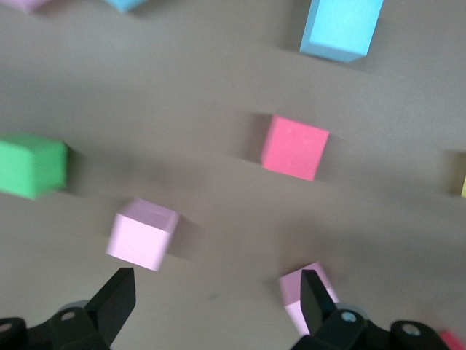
> If this image were a map with north pointing down, which of the dimpled foam pink cube near x=290, y=282 or the pink block near x=144, y=225 would lie further north?
the dimpled foam pink cube
> The green cube near x=33, y=160 lands on which side, right or left, if the image is flipped top-to-bottom?
left
> If a cursor that belongs on the dimpled foam pink cube near x=290, y=282 sat on the pink block near x=144, y=225 instead, which way would it be off, right or left?
left
> In an upside-down mirrored copy of this picture, flipped only top to bottom, which half holds the pink block near x=144, y=225: right or left?
left
> In a NumPy image array indexed as img[row, col] with row 0 at the top, is the row index of the dimpled foam pink cube near x=290, y=282 smaller than that of the green cube near x=33, y=160?
no
> To swap the light blue block near x=340, y=25 and the green cube near x=33, y=160, which way should someone at the camera slide the green cube near x=33, y=160, right or left?
right
